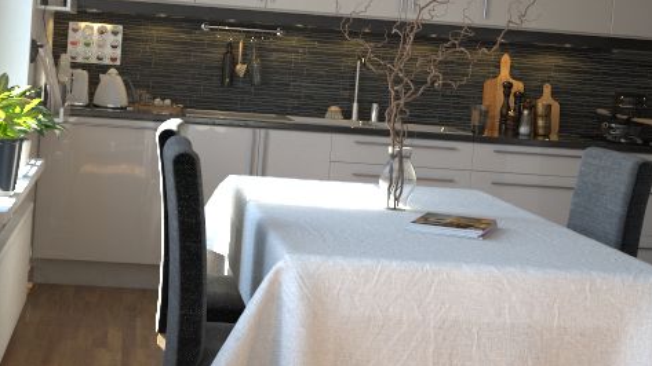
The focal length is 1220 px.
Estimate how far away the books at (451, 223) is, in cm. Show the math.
Edges: (413, 219), (494, 229)
Physical size ≈ 22.2 cm
Size in pixels = sqrt((494 - 413)^2 + (229 - 219)^2) = 82 px
Distance = focal length * physical size / size in pixels = 1220 * 22.2 / 82 = 330.3 cm
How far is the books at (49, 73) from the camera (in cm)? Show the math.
Edges: (41, 40), (58, 112)
Physical size ≈ 32.8 cm
Size in pixels = sqrt((58 - 41)^2 + (112 - 40)^2) = 74 px
Distance = focal length * physical size / size in pixels = 1220 * 32.8 / 74 = 540.8 cm
